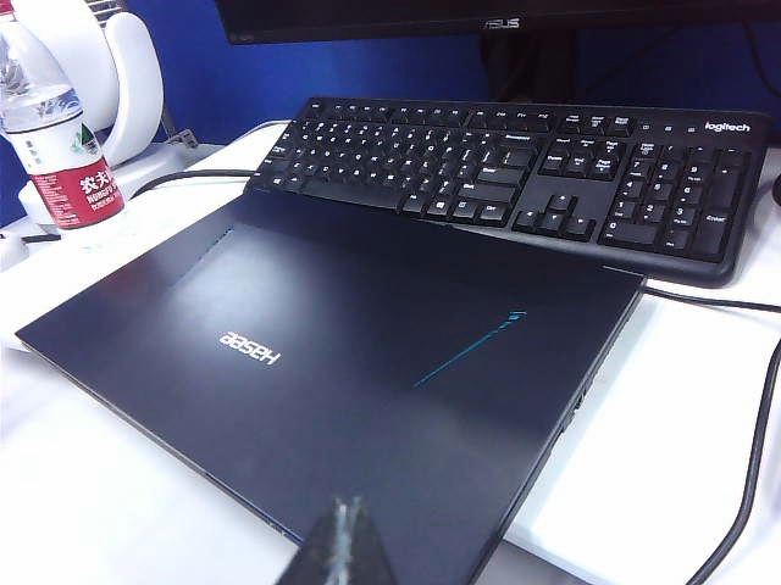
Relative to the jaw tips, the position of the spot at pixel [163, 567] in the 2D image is lower.
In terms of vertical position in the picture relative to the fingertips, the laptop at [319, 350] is further up.
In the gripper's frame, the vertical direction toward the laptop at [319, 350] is down.
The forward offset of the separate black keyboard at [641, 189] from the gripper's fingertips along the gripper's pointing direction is 32.0 centimeters.
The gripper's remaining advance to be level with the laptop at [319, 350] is 19.7 centimeters.
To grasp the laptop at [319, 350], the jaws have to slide left.
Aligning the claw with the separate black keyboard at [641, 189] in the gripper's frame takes 17.7 centimeters to the right and 6.5 centimeters down.
